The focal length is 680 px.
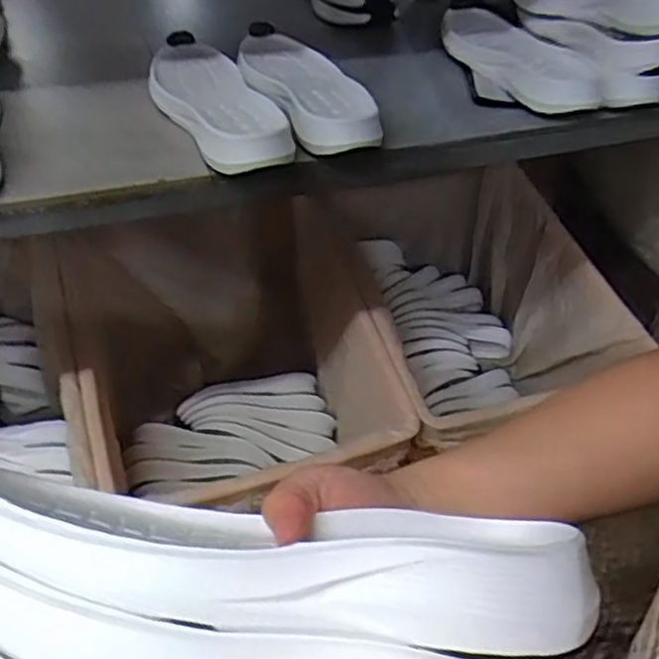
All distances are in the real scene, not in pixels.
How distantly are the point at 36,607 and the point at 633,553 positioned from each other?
0.475 metres

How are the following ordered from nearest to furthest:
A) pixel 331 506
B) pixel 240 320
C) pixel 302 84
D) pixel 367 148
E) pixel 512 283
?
pixel 331 506, pixel 367 148, pixel 302 84, pixel 240 320, pixel 512 283

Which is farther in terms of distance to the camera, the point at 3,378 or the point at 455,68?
the point at 3,378

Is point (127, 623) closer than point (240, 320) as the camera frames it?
Yes

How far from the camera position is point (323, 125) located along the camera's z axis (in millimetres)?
660

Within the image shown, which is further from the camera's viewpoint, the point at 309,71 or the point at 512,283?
the point at 512,283

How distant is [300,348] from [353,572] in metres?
1.060

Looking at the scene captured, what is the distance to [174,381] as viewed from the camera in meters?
1.338

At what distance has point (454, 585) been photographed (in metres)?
0.255

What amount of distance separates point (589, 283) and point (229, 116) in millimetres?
841

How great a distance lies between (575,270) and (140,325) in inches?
32.79

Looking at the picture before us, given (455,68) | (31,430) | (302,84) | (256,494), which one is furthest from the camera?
(31,430)

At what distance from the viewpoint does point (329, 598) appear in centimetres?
25.0

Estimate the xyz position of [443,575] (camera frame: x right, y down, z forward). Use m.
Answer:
(0.043, 0.093, 0.255)

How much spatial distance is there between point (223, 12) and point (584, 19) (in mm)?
538

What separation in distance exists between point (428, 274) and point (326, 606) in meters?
1.386

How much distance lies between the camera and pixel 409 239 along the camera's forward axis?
1512 mm

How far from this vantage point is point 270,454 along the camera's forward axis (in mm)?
1265

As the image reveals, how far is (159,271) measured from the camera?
1.220 m

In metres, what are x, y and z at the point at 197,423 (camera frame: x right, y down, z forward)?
(-0.252, 0.178, 1.283)

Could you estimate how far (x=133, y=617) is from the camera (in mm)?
230

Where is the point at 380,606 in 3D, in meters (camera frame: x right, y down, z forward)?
(0.019, 0.103, 0.252)

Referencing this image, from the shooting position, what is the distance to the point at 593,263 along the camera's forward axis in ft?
4.102
